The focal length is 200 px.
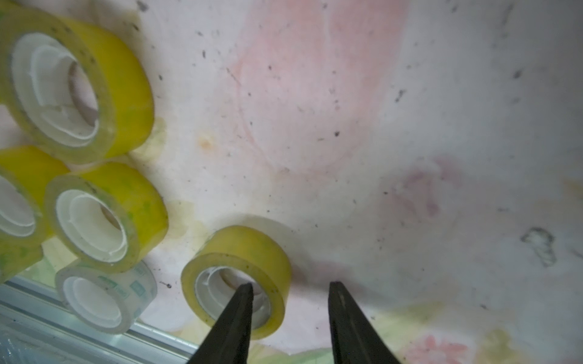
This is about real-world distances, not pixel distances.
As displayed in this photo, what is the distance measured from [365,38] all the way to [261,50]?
0.03 meters

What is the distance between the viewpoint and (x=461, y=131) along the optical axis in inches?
2.68

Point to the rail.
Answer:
(79, 327)

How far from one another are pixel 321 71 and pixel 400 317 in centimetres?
11.0

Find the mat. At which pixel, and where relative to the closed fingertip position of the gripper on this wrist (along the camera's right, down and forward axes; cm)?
(347, 126), offset (2.1, -6.8, -2.1)

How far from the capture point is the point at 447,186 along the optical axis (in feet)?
0.25

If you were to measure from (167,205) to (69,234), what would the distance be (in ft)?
0.15

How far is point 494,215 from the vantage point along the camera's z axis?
0.07 metres

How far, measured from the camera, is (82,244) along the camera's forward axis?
0.10 meters

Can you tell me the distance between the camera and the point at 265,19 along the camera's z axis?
2.66 inches

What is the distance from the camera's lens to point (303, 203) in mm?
88

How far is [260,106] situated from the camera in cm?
7.7

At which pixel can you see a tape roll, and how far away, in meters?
(249, 249), 0.086 meters

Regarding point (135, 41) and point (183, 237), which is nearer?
point (135, 41)

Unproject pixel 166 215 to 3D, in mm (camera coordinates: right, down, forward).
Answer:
(-62, 17, 104)

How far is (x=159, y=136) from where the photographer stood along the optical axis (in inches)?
3.55

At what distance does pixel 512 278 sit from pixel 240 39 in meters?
0.14

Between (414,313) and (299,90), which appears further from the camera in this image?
(414,313)

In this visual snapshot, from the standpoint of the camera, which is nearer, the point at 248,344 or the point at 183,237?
the point at 248,344

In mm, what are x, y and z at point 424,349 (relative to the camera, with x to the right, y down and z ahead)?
(69, 81, 103)
